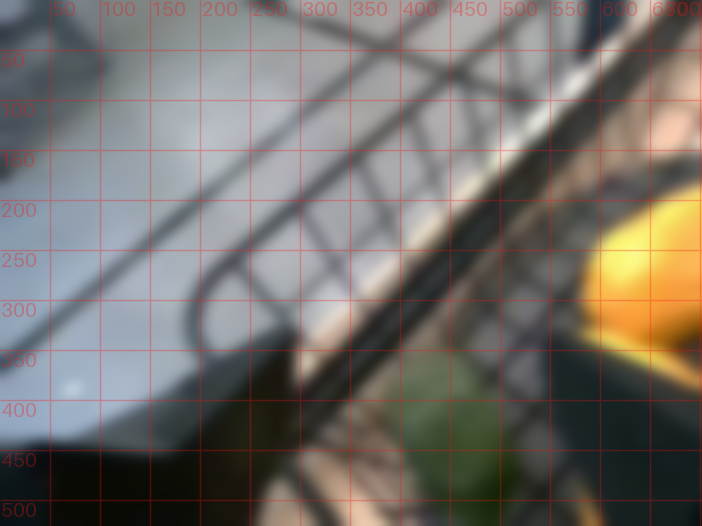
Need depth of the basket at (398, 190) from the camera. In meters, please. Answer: roughly 1.50 m
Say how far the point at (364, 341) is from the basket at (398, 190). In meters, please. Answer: roughly 1.28 m
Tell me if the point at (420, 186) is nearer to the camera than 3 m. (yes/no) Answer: yes
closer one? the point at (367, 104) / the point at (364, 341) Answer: the point at (364, 341)
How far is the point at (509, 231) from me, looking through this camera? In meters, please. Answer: roughly 0.28 m
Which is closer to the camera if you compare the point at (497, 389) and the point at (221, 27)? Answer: the point at (497, 389)
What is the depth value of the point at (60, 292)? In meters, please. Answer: roughly 1.69 m
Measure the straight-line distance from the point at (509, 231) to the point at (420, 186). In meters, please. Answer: roughly 1.22 m
